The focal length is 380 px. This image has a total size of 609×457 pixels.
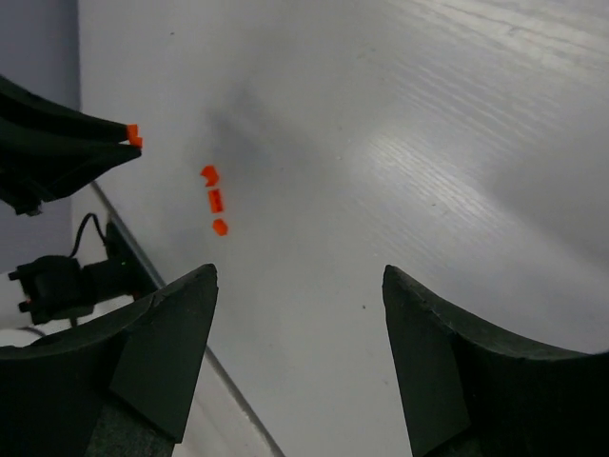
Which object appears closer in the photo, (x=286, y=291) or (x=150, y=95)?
(x=286, y=291)

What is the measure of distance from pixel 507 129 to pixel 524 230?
5.1cm

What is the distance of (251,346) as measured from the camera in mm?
401

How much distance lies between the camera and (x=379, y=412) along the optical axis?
0.943ft

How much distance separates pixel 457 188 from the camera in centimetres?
20.9

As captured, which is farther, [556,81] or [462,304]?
[462,304]

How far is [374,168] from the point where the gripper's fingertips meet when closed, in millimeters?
120

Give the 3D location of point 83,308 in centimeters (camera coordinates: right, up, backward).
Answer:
(-32.3, -11.6, -52.3)

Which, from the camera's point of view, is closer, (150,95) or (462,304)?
(462,304)

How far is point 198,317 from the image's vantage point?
0.125 m

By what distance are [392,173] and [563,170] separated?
93 mm

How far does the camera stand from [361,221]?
0.858 feet

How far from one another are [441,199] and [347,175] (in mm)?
70

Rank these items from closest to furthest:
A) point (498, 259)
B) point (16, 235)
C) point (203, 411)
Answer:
1. point (498, 259)
2. point (203, 411)
3. point (16, 235)

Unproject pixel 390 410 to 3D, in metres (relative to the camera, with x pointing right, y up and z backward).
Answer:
(0.059, -0.138, -0.278)

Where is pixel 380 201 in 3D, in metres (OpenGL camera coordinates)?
(0.045, 0.017, -0.247)

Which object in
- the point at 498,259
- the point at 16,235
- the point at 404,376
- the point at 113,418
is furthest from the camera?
the point at 16,235

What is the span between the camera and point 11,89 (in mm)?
257

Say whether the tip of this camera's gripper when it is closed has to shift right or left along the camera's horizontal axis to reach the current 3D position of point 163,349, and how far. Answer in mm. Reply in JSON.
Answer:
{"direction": "left", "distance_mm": 33}

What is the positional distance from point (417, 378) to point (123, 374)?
7.1 centimetres

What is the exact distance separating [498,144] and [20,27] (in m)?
0.702

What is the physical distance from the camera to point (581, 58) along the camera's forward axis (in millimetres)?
159

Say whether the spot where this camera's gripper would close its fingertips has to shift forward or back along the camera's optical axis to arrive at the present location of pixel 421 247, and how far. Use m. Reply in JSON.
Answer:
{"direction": "forward", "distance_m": 0.083}

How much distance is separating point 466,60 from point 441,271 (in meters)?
0.118

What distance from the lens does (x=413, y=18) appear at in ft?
0.677

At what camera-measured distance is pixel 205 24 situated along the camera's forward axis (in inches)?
13.47

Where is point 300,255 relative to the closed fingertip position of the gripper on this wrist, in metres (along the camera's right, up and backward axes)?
(-0.005, -0.006, -0.165)
